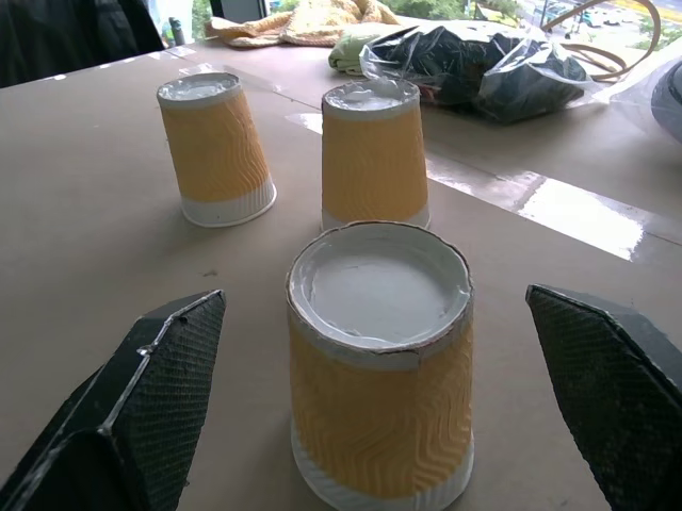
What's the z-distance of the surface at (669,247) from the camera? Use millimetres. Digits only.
239
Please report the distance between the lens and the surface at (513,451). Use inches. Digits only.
6.2
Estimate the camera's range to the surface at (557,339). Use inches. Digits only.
3.5
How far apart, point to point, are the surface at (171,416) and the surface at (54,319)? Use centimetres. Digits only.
20.5
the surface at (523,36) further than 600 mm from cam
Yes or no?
no
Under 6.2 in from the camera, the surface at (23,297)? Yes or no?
no
